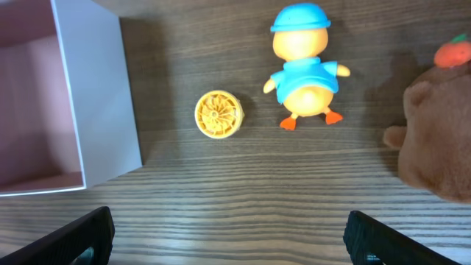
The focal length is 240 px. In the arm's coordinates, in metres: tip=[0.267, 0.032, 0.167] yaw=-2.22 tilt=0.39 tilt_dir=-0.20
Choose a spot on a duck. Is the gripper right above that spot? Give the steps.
Duck: pixel (305, 84)
Spot straight below the gripper: (262, 151)
Offset right in the picture ≈ 0.040 m
Offset up in the picture ≈ 0.068 m
Picture right, in the arm's axes = (cos(yaw), sin(yaw)) = (cos(-2.22), sin(-2.22)) = (-0.605, -0.797)
Picture up, in the arm's axes = (-sin(yaw), cos(yaw)) = (0.797, -0.605)
Move = offset right × picture right + offset up × picture up = 0.040 × (-0.605, -0.797) + 0.068 × (0.797, -0.605) = (0.030, -0.073) m
Target = tip + move = (0.267, 0.032) + (0.030, -0.073) = (0.297, -0.041) m
Distance to move = √(0.030² + (-0.073)²) = 0.079 m
Lined up (within 0.02 m)? 0.079 ≥ 0.02, so no
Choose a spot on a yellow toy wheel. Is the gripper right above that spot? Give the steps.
Yellow toy wheel: pixel (218, 111)
Spot straight below the gripper: (262, 151)
Offset right in the picture ≈ -0.045 m
Offset up in the picture ≈ 0.044 m
Picture right, in the arm's axes = (cos(yaw), sin(yaw)) = (cos(-2.22), sin(-2.22)) = (-0.605, -0.797)
Picture up, in the arm's axes = (-sin(yaw), cos(yaw)) = (0.797, -0.605)
Move = offset right × picture right + offset up × picture up = -0.045 × (-0.605, -0.797) + 0.044 × (0.797, -0.605) = (0.062, 0.009) m
Target = tip + move = (0.267, 0.032) + (0.062, 0.009) = (0.329, 0.041) m
Distance to move = √(0.062² + 0.009²) = 0.063 m
Lined up (within 0.02 m)? 0.063 ≥ 0.02, so no
